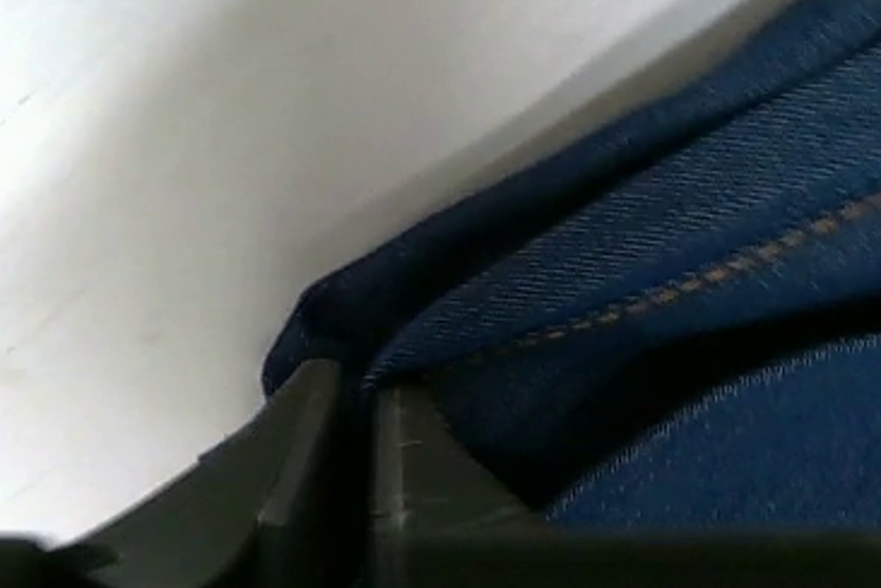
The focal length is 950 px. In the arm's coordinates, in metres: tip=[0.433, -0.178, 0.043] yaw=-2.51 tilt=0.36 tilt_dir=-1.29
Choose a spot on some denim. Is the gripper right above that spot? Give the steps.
Denim: at (773, 283)
Where the gripper would land: (359, 382)
Offset right in the image ~ 0.067 m
Offset up in the image ~ 0.013 m
Image right, in the arm's axes = (cos(yaw), sin(yaw)) = (cos(-2.51), sin(-2.51)) = (-0.807, -0.590)
Image up, in the arm's axes = (-sin(yaw), cos(yaw)) = (0.590, -0.807)
Move = offset right * image right + offset up * image up = 0.067 * (-0.807, -0.590) + 0.013 * (0.590, -0.807) = (-0.046, -0.050) m
Target = tip + move = (0.433, -0.178) + (-0.046, -0.050) = (0.387, -0.228) m
Length of the move = sqrt((-0.046)**2 + (-0.050)**2) = 0.068 m
Lined up (within 0.02 m)? 0.068 >= 0.02, so no
